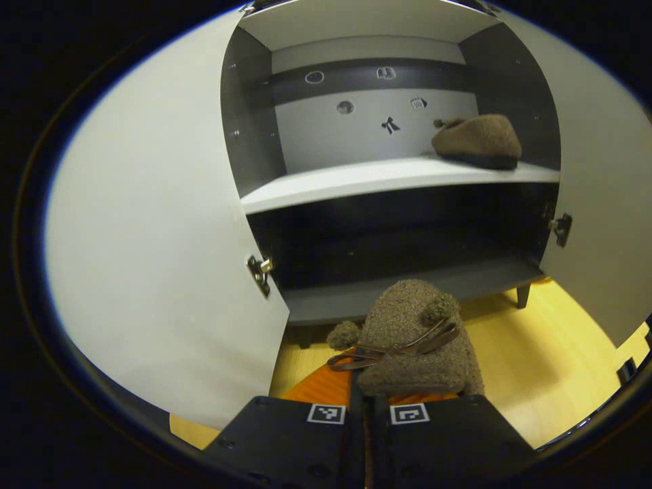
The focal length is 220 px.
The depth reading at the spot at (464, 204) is forty-four centimetres.
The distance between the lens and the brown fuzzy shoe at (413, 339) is eleven centimetres.
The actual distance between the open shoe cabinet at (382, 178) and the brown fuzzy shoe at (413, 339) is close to eighteen centimetres.
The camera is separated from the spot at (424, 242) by forty-one centimetres.
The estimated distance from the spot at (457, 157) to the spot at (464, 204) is twenty-three centimetres.
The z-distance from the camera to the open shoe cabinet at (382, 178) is twenty-two centimetres.
